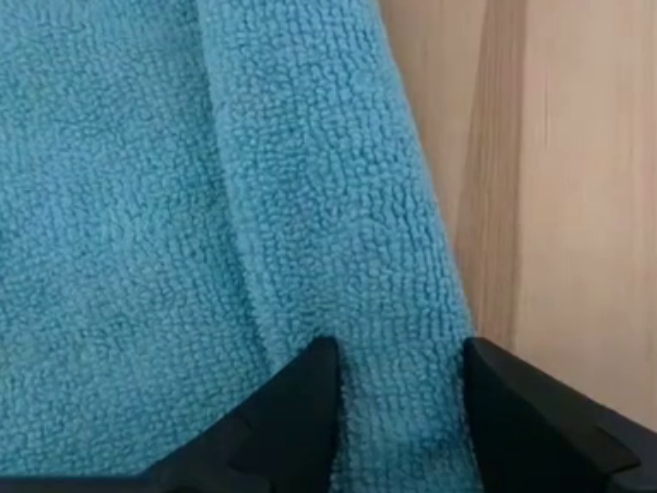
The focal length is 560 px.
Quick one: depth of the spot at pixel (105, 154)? roughly 13.4cm
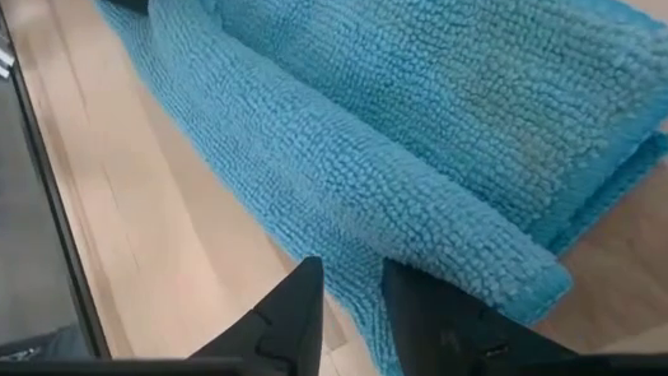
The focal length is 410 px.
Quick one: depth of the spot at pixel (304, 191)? roughly 11.8cm
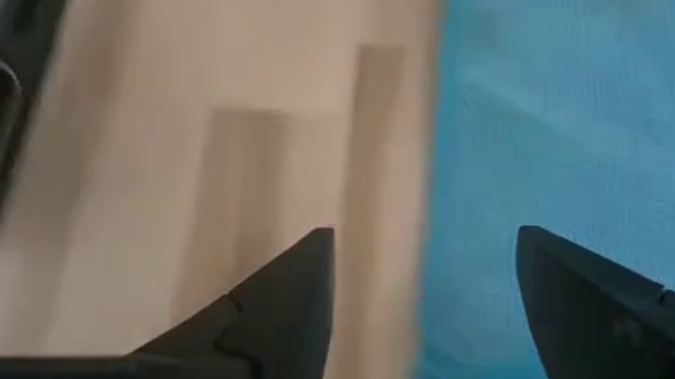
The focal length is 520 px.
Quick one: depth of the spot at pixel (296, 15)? roughly 16.7cm
